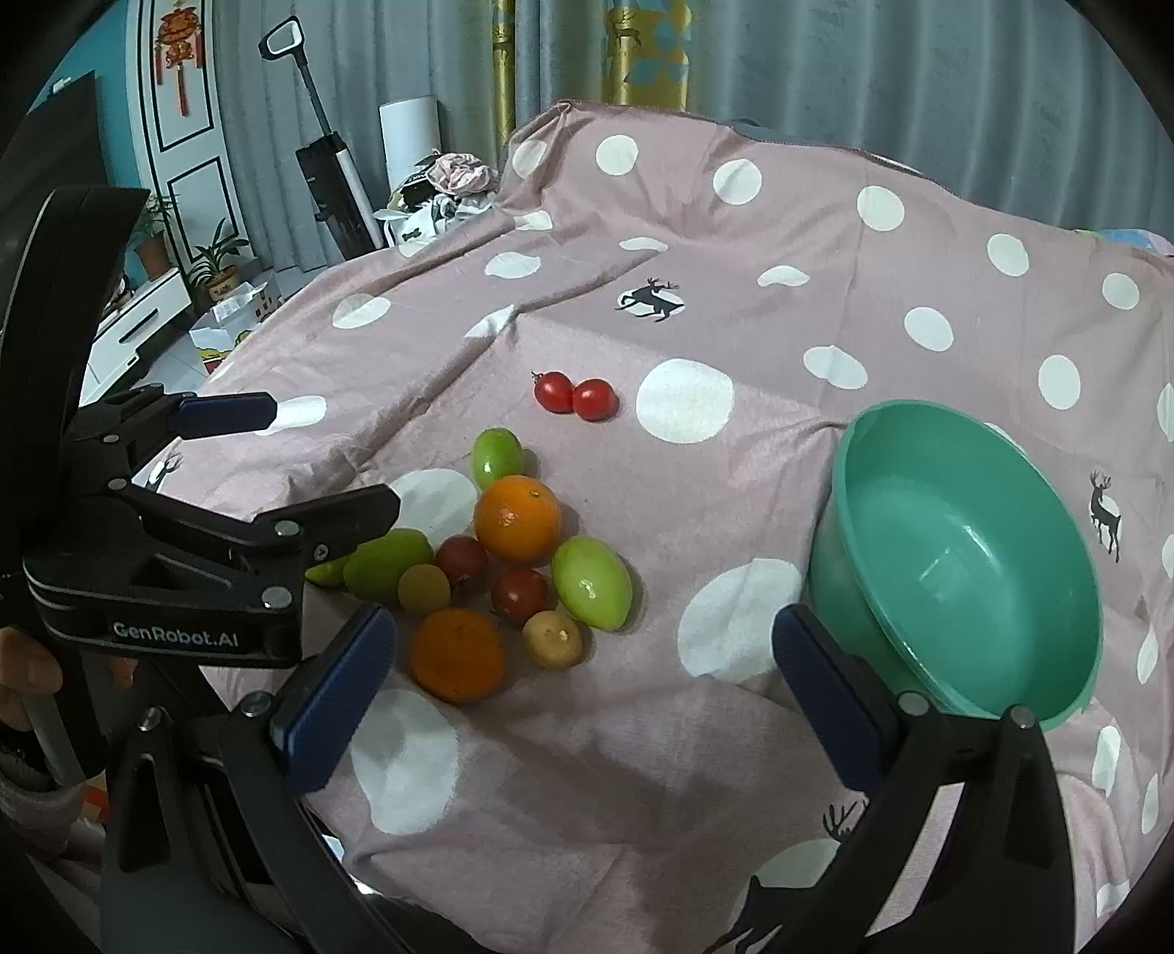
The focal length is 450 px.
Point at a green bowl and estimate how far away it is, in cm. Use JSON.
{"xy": [952, 568], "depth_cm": 22.6}
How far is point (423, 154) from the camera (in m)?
0.925
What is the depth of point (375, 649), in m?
0.092
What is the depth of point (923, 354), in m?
0.395
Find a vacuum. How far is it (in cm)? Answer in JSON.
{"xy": [328, 166], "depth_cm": 93.6}
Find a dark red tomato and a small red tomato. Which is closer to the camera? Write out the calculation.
Dark red tomato: pixel (519, 594), depth: about 20.7 cm
Small red tomato: pixel (596, 402), depth: about 31.2 cm
Compare the depths: 20.7 < 31.2
Closer: dark red tomato
